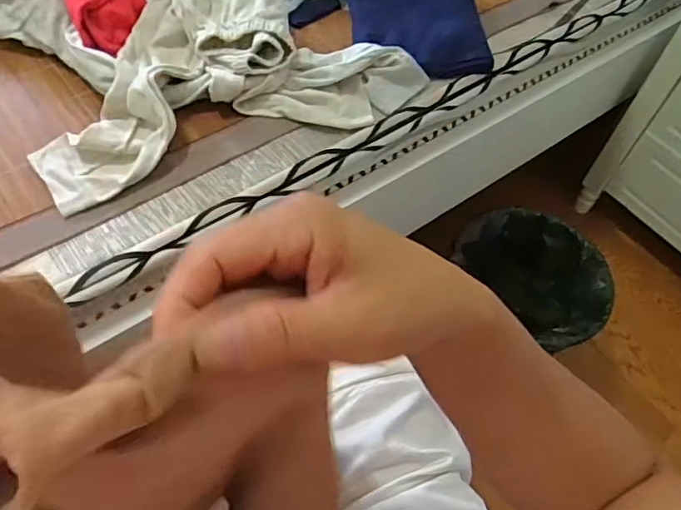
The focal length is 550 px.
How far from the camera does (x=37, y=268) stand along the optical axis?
517 millimetres

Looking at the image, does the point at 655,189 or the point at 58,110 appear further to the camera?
the point at 655,189

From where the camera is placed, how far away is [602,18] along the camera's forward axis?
779 mm

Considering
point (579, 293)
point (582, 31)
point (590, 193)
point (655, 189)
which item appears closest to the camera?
point (582, 31)

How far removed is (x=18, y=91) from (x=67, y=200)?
7.69 inches

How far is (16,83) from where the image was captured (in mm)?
658

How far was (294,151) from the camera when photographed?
2.020 feet

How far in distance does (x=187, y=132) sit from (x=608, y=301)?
2.056 feet

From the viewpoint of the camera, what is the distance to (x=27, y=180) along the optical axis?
22.62 inches

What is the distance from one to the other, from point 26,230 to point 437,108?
18.48 inches

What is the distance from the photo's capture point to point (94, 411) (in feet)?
0.536

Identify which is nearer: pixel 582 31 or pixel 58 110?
pixel 58 110

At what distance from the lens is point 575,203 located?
115.6cm

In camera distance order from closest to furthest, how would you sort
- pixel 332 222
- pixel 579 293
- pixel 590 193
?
pixel 332 222, pixel 579 293, pixel 590 193

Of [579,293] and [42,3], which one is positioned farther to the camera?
[579,293]

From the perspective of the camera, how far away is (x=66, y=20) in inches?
25.37

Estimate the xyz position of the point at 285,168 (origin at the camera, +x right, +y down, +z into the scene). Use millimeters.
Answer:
(-60, -94, 599)

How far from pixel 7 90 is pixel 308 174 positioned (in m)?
0.373

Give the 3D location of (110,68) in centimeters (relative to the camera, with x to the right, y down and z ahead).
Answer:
(-25.4, -20.6, 60.9)

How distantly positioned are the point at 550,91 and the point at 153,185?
568mm

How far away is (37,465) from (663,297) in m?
1.146

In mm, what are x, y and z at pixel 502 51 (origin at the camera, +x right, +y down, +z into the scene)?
(213, -268, 715)

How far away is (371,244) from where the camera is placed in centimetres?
21.1
